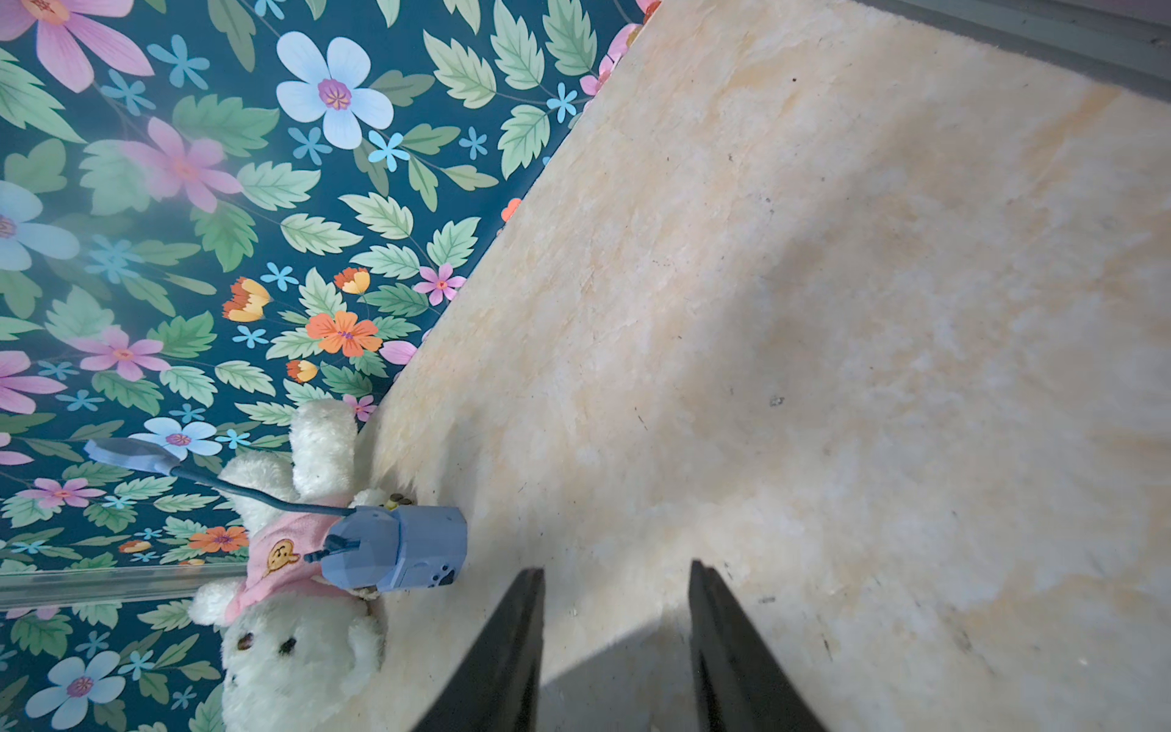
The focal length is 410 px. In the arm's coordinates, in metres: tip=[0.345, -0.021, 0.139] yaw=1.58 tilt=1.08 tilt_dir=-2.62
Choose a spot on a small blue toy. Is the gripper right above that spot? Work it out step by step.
Small blue toy: at (411, 552)
Spot straight below the gripper: (806, 573)
Offset right in the image ≈ -0.276 m
Offset up in the image ≈ 0.007 m
Image right, in the arm's axes = (cos(yaw), sin(yaw)) = (cos(1.58), sin(1.58)) = (-0.009, 1.000)
Image up, in the arm's axes = (-sin(yaw), cos(yaw)) = (-1.000, -0.009)
Move = offset right × image right + offset up × image up = -0.276 × (-0.009, 1.000) + 0.007 × (-1.000, -0.009) = (-0.005, -0.276) m
Goal = tip + move = (0.345, -0.021) + (-0.005, -0.276) = (0.340, -0.297) m
Distance to move = √((-0.005)² + (-0.276)²) = 0.276 m
Lined up (within 0.02 m)? 0.276 ≥ 0.02, so no
